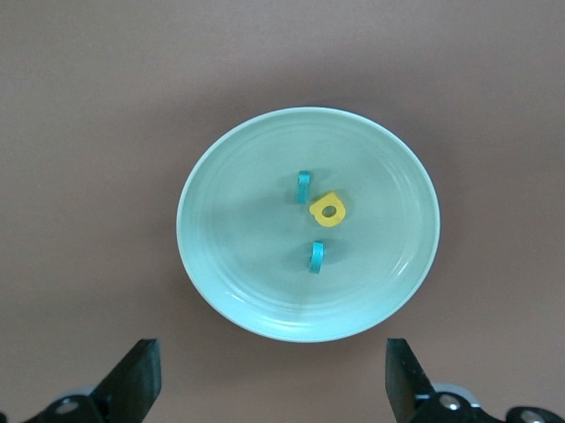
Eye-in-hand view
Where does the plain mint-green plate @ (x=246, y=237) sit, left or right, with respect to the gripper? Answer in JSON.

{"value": "left"}

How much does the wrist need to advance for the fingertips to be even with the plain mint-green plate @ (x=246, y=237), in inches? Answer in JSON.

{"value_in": 5.8}

